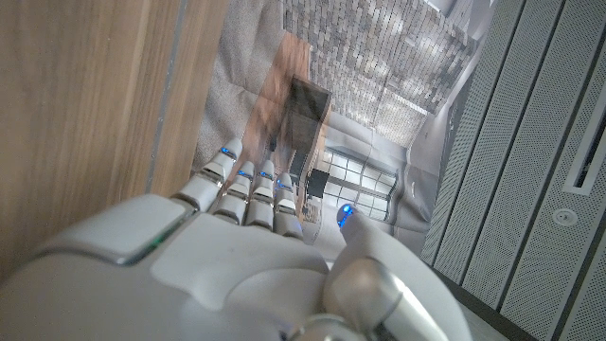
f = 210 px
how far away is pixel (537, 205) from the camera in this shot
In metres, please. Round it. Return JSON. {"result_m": 1.03}
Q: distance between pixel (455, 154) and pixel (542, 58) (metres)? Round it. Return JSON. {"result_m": 0.59}
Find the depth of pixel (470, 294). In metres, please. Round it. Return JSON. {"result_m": 1.22}
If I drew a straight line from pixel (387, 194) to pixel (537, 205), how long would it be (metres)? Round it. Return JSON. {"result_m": 0.93}
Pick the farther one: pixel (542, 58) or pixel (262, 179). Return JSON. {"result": "pixel (542, 58)"}
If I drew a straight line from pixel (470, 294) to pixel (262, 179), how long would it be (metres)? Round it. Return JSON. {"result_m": 1.60}
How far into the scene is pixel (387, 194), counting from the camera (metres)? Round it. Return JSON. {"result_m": 0.71}
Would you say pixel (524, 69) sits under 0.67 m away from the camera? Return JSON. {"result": false}
